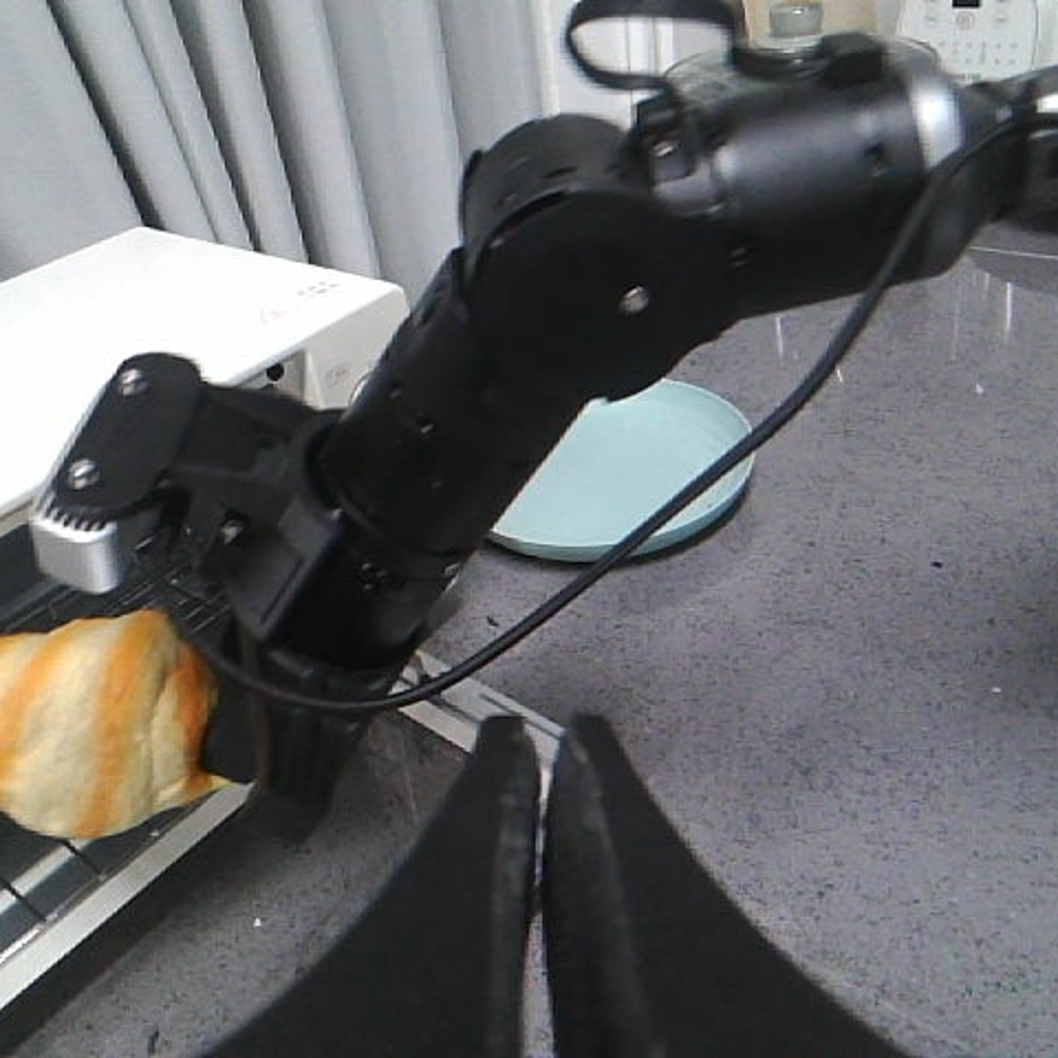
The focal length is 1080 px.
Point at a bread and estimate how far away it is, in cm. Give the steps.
Position in the image: (69, 728)
Opposite edges: (15, 635), (56, 836)
Apparent size = √((56 − 15)² + (836 − 635)²) = 205 px
Actual size ≈ 7.2 cm
Distance = focal length × actual size ÷ apparent size = 1080 × 7.2 ÷ 205 = 37.9 cm
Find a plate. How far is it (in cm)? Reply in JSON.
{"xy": [627, 452], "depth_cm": 71.7}
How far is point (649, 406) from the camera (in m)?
0.754
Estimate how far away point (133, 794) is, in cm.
36.0
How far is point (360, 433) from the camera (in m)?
0.297
